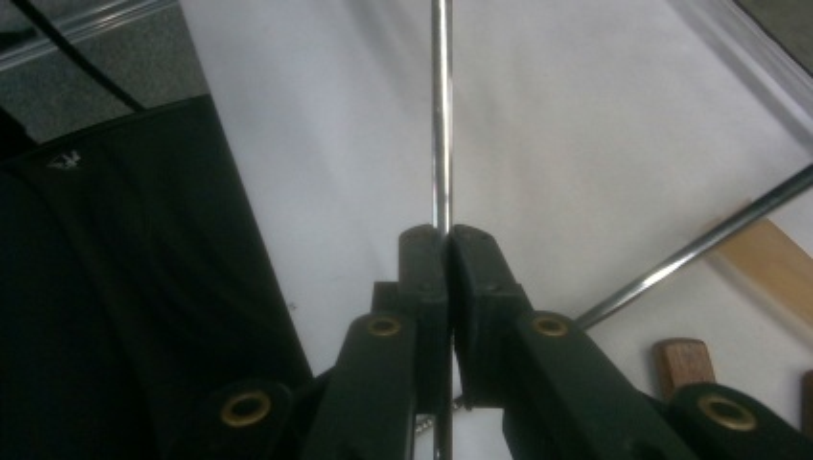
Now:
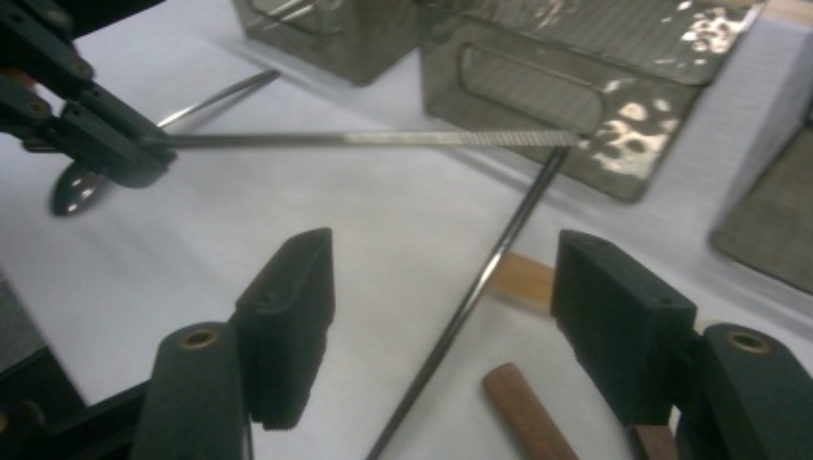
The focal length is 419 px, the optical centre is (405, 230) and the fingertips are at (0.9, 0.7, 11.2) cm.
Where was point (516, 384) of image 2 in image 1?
[702, 368]
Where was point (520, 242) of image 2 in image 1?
[786, 210]
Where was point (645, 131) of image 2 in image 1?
out of view
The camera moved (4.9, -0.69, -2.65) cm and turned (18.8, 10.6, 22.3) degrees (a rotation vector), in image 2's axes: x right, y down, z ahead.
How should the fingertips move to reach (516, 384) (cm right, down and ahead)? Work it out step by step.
Match in image 1: (702, 368)
Lens distortion: small
With the camera's turn undone = (702, 368) rotated by (-18.8, -10.6, -22.3) degrees = (680, 394)
Disparity in x = 680 - 516 = 164 px
Pixels from centre = 680 - 405 = 275 px
Depth = (focal length * move right - pixels from centre * move ahead) / disparity = (419 * 4.9 - 275 * (-2.65)) / 164 = (2053.1 - (-728.75)) / 164 = 2781.85 / 164 = 17.0 cm
Right of the camera = (x - centre x) * depth / focal length = (516 - 405) * 17.0 / 419 = 4.5 cm
Down from the camera = (y - centre y) * depth / focal length = (384 - 230) * 17.0 / 419 = 6.2 cm
From the fingertips = (right, down, depth) - fingertips = (4.5, 6.2, 17.0) - (0.9, 0.7, 11.2) = (3.6, 5.5, 5.8) cm
Would the fingertips close on that exact spot? no
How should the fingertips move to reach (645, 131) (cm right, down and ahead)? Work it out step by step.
Match in image 1: out of view, so can't triangulate
Depth: about 19.3 cm
Right of the camera = (x - centre x) * depth / focal length = (645 - 405) * 19.3 / 419 = 11.1 cm
Down from the camera = (y - centre y) * depth / focal length = (131 - 230) * 19.3 / 419 = -4.6 cm
From the fingertips = (right, down, depth) - fingertips = (11.1, -4.6, 19.3) - (0.9, 0.7, 11.2) = (10.2, -5.3, 8.1) cm
Would the fingertips close on that exact spot? no
